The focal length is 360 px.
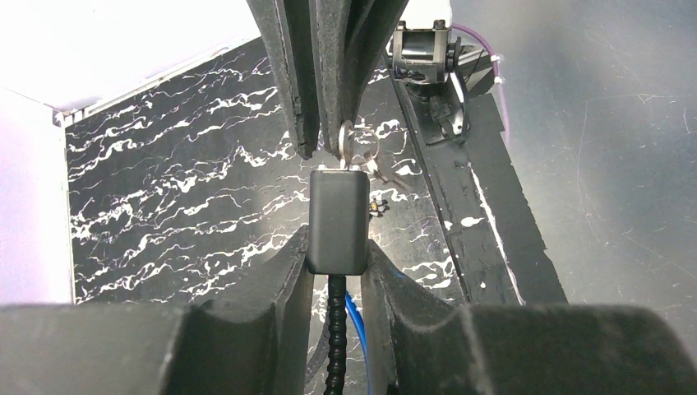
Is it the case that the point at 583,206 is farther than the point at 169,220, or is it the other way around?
the point at 169,220

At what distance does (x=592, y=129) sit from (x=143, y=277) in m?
0.77

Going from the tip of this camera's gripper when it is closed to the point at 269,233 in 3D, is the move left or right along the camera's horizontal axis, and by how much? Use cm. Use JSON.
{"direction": "left", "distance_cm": 12.0}

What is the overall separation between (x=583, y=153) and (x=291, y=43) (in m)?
0.52

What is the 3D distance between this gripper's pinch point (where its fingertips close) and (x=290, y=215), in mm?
451

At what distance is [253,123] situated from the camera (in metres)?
0.65

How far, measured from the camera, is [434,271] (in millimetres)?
514

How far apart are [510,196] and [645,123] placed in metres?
0.20

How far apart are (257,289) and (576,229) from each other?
51.2cm

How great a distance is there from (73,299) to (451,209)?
730 millimetres

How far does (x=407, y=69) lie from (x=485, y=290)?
0.32 meters

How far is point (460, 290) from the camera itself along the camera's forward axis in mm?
500

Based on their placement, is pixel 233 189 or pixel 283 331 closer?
pixel 283 331

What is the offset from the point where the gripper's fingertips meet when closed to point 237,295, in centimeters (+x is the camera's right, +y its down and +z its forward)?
(-2.3, 0.5, -6.5)

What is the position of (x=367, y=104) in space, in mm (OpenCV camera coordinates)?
(43, -159, 592)

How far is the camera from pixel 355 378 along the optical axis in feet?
1.70

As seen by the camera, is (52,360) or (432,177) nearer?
(52,360)

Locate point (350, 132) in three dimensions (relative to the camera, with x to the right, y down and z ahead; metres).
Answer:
(0.003, -0.023, 0.122)

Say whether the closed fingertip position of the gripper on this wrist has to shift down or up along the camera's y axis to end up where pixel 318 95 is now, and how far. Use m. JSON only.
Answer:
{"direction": "up", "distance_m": 0.053}

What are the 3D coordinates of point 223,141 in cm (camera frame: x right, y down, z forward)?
(-21.9, -11.1, 65.9)

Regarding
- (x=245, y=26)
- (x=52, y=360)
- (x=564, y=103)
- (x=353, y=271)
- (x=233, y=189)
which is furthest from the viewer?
(x=245, y=26)

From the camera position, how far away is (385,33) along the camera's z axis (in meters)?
0.12

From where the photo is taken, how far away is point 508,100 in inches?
20.91

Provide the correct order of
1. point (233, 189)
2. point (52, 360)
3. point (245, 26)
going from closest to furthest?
point (52, 360) < point (233, 189) < point (245, 26)

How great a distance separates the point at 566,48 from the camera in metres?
0.52

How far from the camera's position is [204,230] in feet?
2.08

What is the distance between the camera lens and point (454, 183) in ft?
1.75
